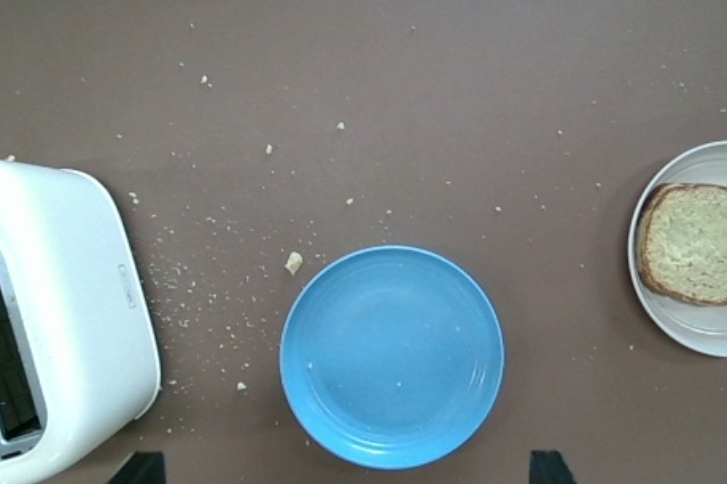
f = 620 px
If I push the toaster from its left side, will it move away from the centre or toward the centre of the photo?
toward the centre
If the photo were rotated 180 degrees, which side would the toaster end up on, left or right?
right
